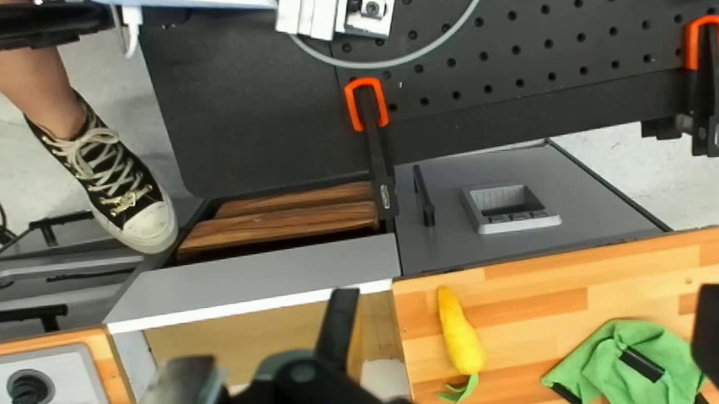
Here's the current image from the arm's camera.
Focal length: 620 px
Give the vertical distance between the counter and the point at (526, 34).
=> 0.0cm.
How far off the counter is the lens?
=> 58.9cm.
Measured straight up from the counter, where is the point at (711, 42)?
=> 3.5cm.
